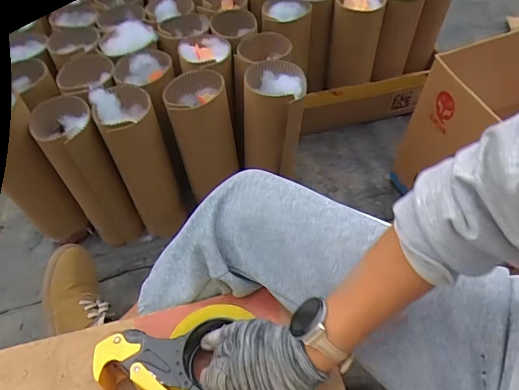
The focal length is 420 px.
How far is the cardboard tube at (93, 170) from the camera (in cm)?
70.9
